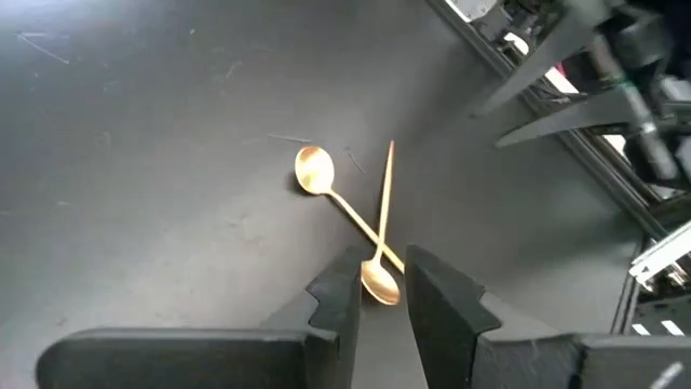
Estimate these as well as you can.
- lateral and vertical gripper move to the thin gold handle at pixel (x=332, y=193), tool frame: left: 2.5 cm, down: 4.6 cm
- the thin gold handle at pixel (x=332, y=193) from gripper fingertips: 20.0 cm
